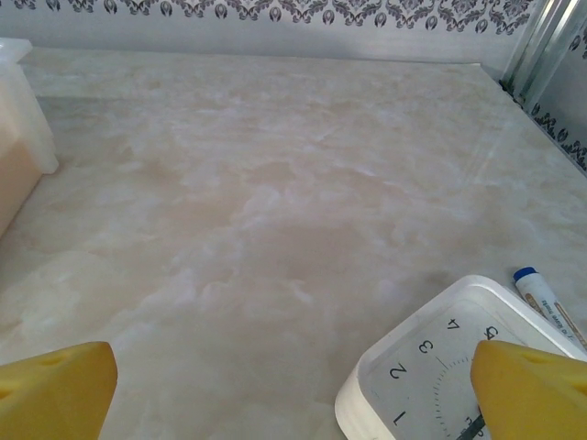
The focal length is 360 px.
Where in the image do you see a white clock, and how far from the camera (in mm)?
(431, 368), 139 mm

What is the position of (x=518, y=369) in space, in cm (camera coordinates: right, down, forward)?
(4.8, 3.1, 7.6)

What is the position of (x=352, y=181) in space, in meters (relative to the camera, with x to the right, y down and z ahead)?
(0.044, -0.032, 0.268)

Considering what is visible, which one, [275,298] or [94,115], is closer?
[275,298]

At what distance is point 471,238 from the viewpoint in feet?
0.77

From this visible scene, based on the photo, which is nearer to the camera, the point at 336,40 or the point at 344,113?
the point at 344,113

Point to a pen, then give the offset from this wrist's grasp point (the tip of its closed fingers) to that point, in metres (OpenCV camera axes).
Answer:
(546, 297), offset (0.134, 0.004, 0.098)

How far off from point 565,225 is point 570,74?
0.25 meters

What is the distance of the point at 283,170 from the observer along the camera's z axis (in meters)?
0.27

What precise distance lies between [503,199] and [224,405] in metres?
0.23

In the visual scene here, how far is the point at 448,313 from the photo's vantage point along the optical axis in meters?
0.15

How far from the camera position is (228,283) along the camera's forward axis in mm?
199

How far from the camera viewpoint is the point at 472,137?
0.32 metres

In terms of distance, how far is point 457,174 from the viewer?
0.28 metres

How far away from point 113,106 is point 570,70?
18.71 inches

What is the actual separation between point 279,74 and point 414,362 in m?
0.33

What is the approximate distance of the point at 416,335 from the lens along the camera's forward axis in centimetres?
14.4

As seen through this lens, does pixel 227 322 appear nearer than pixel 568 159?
Yes

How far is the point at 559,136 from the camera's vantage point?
40.7 cm
